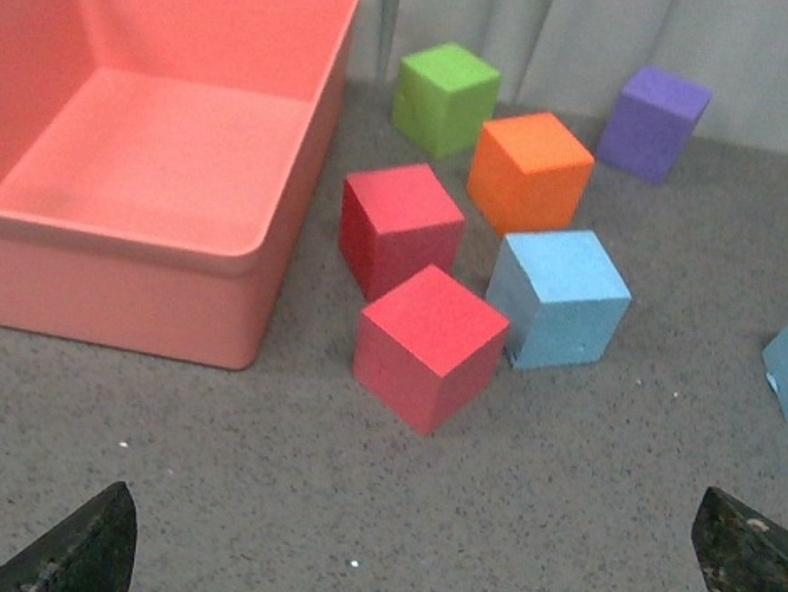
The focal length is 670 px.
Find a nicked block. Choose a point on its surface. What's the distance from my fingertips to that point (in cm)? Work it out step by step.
Where the fingertips would meet: at (415, 510), depth: about 10.2 cm
Nicked block: at (428, 337), depth: about 34.9 cm
Forward = object depth - fingertip depth = 34.9 - 10.2 = 24.7 cm
Right of the fingertips: about 3.2 cm
Down from the fingertips: about -4.5 cm
Straight-line distance = sqrt(forward^2 + right^2 + down^2) = sqrt(24.7^2 + 3.2^2 + (-4.5)^2) = 25.3 cm
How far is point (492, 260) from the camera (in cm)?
48.3
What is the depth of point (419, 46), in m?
0.599
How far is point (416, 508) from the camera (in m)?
0.349
